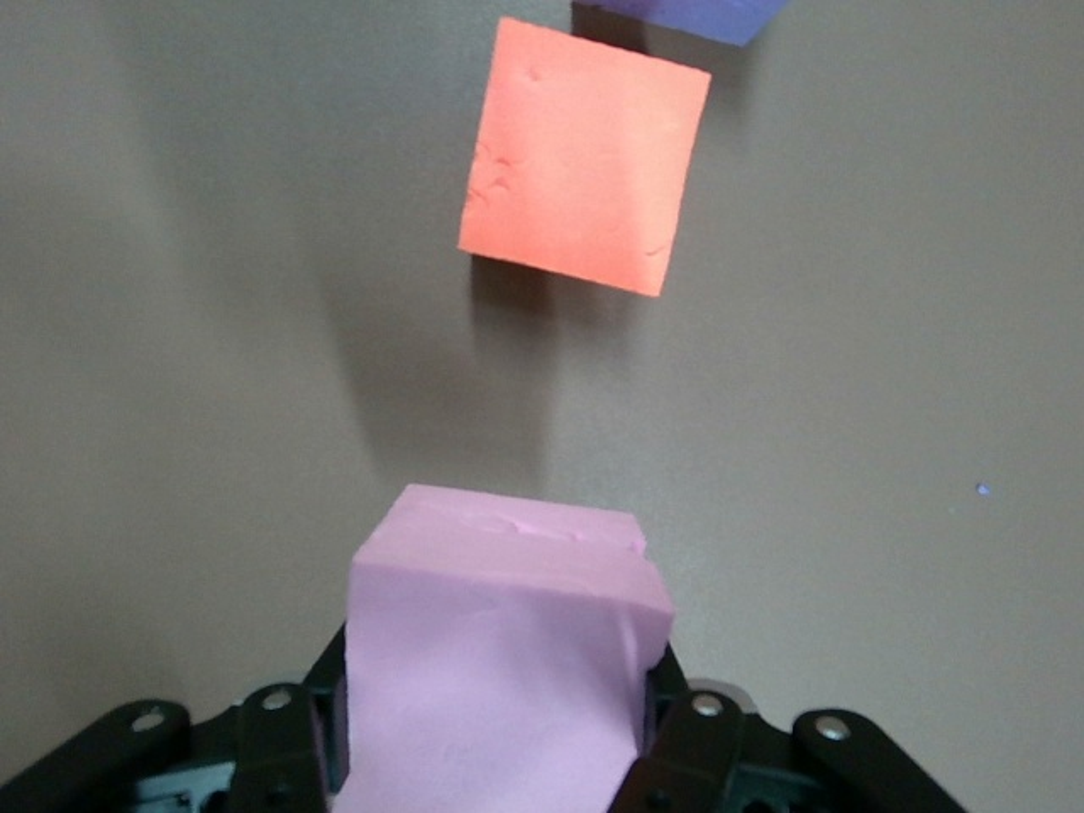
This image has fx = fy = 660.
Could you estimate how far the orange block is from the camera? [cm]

18.1 centimeters

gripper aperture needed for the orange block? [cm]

5.9 centimeters

